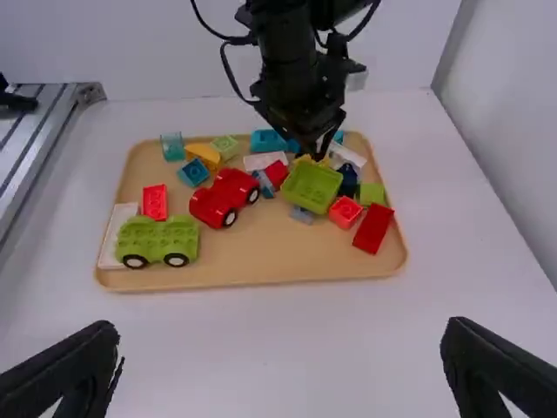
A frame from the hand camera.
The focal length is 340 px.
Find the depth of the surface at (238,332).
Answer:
0.370 meters
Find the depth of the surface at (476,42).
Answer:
0.563 meters
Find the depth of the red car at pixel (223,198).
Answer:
0.449 meters
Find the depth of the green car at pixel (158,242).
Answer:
0.411 meters
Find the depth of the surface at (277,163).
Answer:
0.493 meters
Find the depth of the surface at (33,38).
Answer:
0.556 meters
